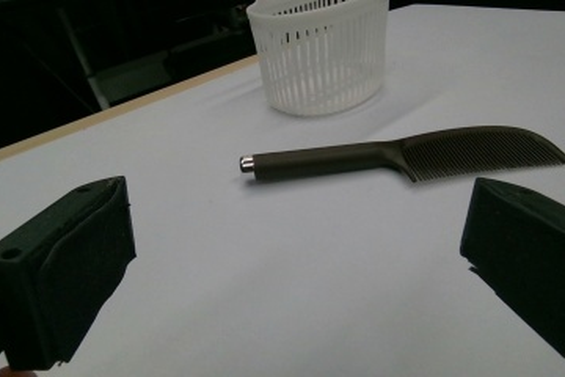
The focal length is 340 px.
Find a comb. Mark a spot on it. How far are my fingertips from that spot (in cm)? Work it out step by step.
Where the fingertips would meet: pixel (303, 194), depth ≈ 11.2 cm
Comb: pixel (413, 153), depth ≈ 24.1 cm
Ahead = object depth − fingertip depth = 24.1 − 11.2 = 12.9 cm
Right of the fingertips ≈ 9.0 cm
Down from the fingertips ≈ -2.7 cm
Distance = √(ahead² + right² + down²) = √(12.9² + 9.0² + (-2.7)²) = 16.0 cm
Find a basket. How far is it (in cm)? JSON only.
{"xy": [320, 54], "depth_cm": 28.1}
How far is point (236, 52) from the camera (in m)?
1.300
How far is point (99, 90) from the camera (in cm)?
152.2
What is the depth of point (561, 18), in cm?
45.2
